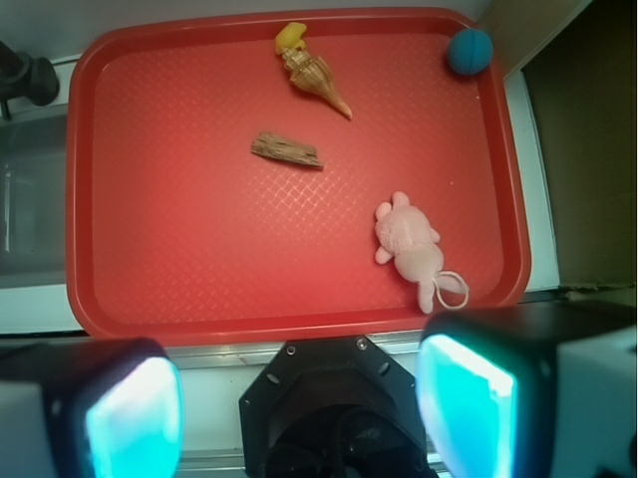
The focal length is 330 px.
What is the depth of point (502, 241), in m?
0.31
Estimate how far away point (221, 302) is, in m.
0.31
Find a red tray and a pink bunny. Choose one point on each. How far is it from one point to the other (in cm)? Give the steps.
Red tray: pixel (199, 249), depth ≈ 31.3 cm
Pink bunny: pixel (409, 245), depth ≈ 29.3 cm
Difference across the image ≈ 19.3 cm
Depth difference = 31.3 − 29.3 = 2.0 cm
Straight-line distance = √(difference across the image² + depth difference²) = √(19.3² + 2.0²) = 19.4 cm
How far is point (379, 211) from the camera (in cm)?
31.1
